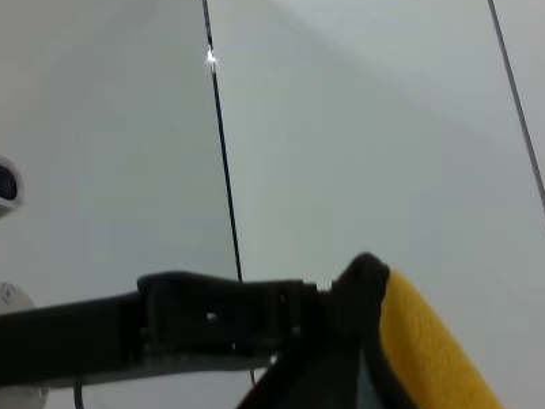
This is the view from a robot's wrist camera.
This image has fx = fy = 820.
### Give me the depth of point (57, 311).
Roughly 11.0 in.

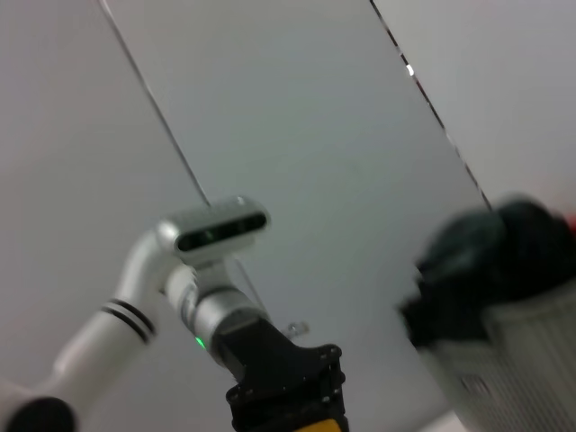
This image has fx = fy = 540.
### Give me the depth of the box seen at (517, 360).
Roughly 19.8 in.

